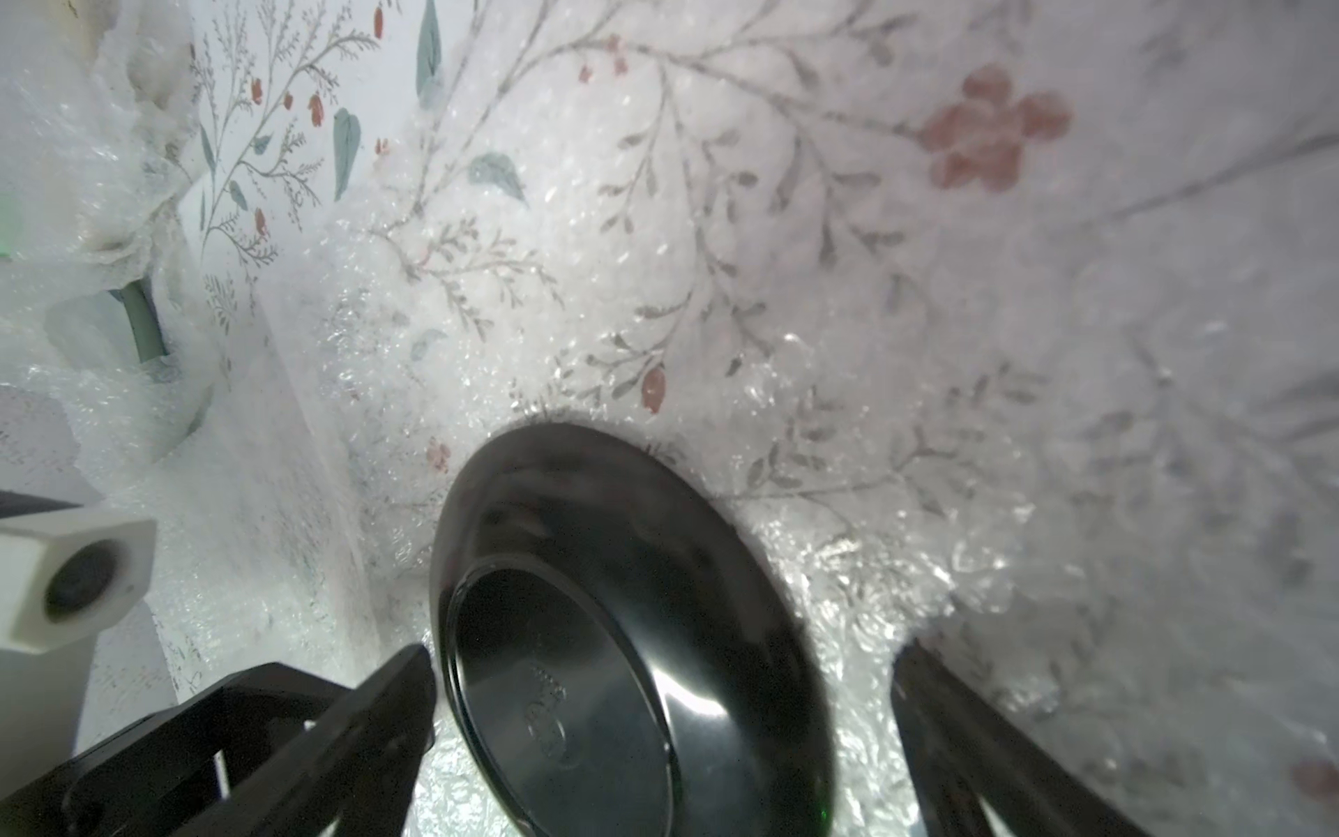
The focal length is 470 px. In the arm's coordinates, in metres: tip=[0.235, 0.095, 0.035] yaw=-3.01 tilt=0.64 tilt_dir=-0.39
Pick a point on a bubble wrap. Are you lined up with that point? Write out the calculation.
Bubble wrap: pixel (923, 259)
Spot straight below the gripper: (698, 642)
Offset right in the picture ~ 0.038 m
Offset up in the picture ~ 0.078 m
Picture right, in the arm's axes = (cos(yaw), sin(yaw)) = (cos(-3.01), sin(-3.01)) = (-0.991, -0.131)
Picture up, in the arm's axes = (-sin(yaw), cos(yaw)) = (0.131, -0.991)
Move = offset right * picture right + offset up * picture up = 0.038 * (-0.991, -0.131) + 0.078 * (0.131, -0.991) = (-0.027, -0.082) m
Goal = tip + move = (0.235, 0.095) + (-0.027, -0.082) = (0.208, 0.013) m
Length of the move = sqrt((-0.027)**2 + (-0.082)**2) = 0.086 m
Lined up (within 0.02 m)? 0.086 >= 0.02, so no
